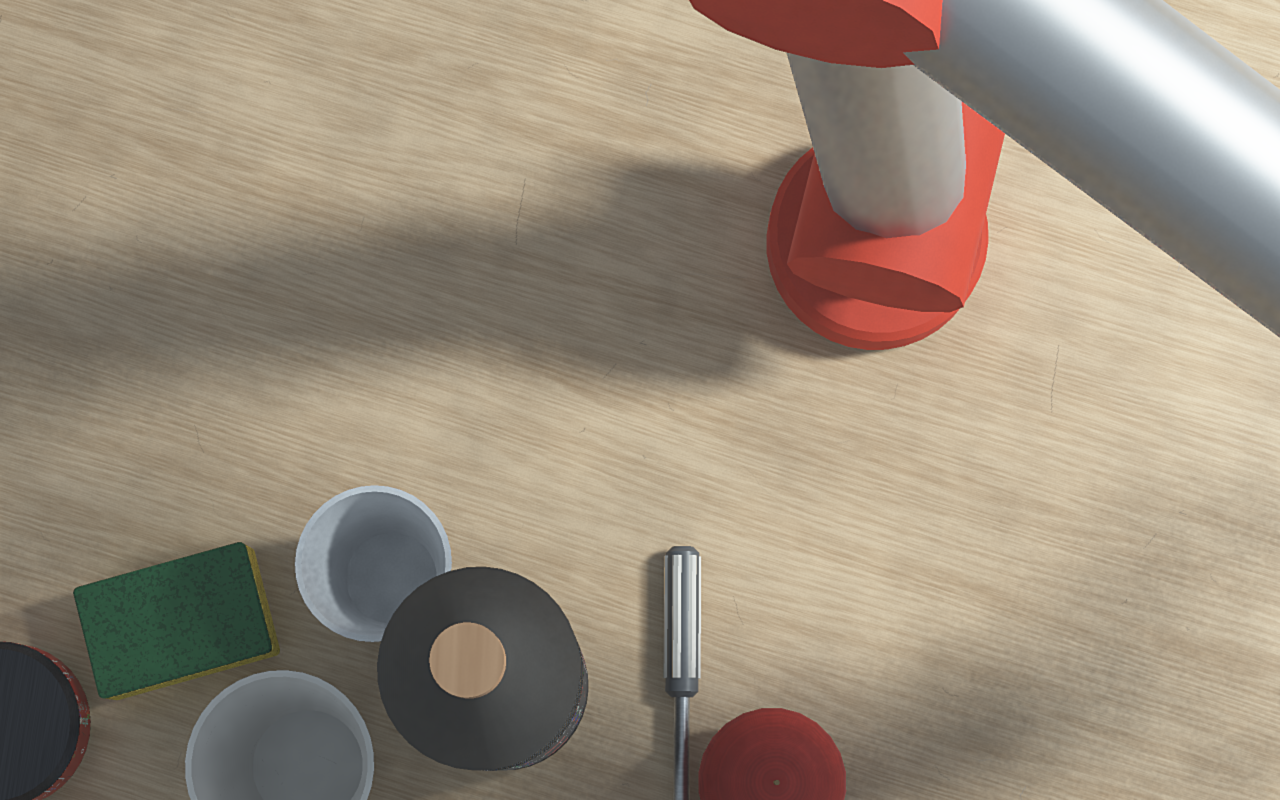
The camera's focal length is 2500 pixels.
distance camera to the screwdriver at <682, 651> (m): 1.3
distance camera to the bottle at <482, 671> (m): 1.0
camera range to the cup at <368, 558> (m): 1.3
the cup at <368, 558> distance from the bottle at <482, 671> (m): 0.3
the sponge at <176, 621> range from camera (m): 1.3
